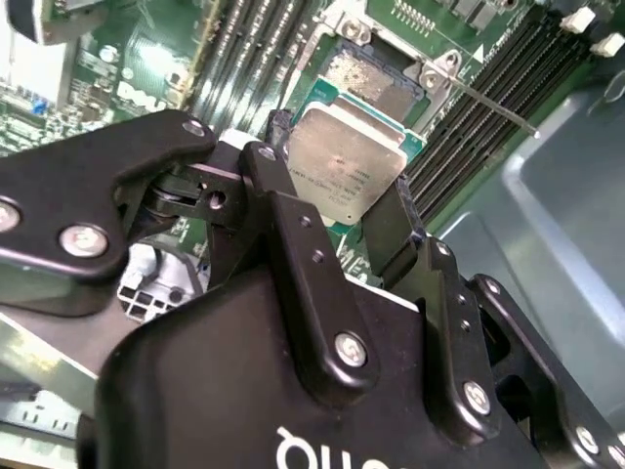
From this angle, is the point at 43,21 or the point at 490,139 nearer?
the point at 43,21

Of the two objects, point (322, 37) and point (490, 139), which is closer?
point (322, 37)

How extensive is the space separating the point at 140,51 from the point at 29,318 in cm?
17.1

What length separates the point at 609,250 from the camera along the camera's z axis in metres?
0.148

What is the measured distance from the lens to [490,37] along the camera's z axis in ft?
0.597

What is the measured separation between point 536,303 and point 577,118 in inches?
3.88

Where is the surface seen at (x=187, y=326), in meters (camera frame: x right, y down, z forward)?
(-0.020, 0.015, 0.063)

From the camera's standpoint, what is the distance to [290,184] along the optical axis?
0.349 ft

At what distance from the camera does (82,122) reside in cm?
21.3

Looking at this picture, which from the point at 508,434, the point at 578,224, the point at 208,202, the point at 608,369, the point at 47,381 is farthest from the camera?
the point at 578,224

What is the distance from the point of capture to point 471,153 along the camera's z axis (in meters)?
0.217

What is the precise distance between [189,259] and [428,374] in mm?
205

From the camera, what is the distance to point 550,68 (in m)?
0.187

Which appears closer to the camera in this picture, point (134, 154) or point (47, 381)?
point (47, 381)

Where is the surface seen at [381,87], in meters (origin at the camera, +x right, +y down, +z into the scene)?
(0.035, -0.073, 0.193)

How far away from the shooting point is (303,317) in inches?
2.72

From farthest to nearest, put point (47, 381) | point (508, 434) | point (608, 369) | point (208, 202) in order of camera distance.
point (608, 369)
point (208, 202)
point (508, 434)
point (47, 381)

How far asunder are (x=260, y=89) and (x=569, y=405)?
0.179 m

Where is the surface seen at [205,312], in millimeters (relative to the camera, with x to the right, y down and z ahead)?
(-18, 14, 67)

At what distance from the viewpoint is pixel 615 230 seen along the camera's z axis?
0.493 ft

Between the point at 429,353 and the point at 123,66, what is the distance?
7.78 inches

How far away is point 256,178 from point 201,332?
0.163 feet

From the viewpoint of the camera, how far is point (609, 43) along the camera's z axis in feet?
0.546
